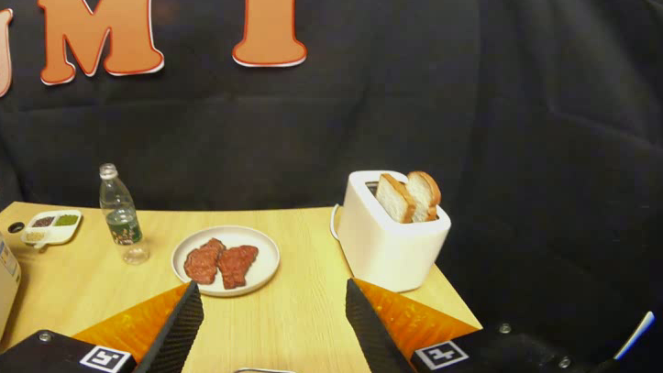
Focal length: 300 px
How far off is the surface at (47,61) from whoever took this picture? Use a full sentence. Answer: The distance between the camera and the surface at (47,61) comes out to 40.5cm.
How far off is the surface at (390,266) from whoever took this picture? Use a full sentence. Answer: The distance between the camera and the surface at (390,266) comes out to 42.8cm.
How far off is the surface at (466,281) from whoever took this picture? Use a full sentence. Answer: The distance between the camera and the surface at (466,281) comes out to 81.9cm.
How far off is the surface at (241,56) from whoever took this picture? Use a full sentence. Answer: The distance between the camera and the surface at (241,56) comes out to 57.5cm.
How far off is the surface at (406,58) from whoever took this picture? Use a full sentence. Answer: The distance between the camera and the surface at (406,58) comes out to 67.6cm.
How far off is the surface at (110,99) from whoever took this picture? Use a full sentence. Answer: The distance between the camera and the surface at (110,99) comes out to 52.3cm.
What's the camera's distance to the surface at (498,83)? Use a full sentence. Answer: Relative to the camera, the surface at (498,83) sits at a depth of 65.6cm.
